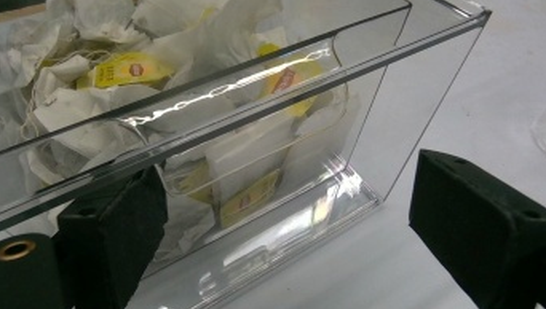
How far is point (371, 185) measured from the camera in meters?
0.19

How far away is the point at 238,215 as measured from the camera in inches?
6.57

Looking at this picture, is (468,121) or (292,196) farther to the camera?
(468,121)

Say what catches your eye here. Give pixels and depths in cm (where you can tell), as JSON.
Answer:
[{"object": "clear box", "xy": [363, 118]}, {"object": "yellow tags", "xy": [126, 69], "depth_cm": 15.8}]

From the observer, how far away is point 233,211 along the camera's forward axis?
0.525 ft

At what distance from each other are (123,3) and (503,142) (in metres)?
0.25

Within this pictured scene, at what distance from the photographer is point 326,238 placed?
0.588 ft

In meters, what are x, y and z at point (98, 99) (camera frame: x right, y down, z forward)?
(-0.073, -0.023, 0.140)

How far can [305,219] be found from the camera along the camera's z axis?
0.18 metres

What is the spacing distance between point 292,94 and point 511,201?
5.0cm

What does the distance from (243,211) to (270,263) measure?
2.9cm

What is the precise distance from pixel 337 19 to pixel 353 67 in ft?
0.24

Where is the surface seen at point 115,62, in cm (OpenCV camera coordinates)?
(-7.6, -4.4, 16.1)

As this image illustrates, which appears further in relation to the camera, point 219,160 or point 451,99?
point 451,99

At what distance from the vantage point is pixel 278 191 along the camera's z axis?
0.576 ft

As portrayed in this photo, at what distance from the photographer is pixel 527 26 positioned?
1.044ft

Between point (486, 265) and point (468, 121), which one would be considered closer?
point (486, 265)

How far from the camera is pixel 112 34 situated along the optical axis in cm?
16.9
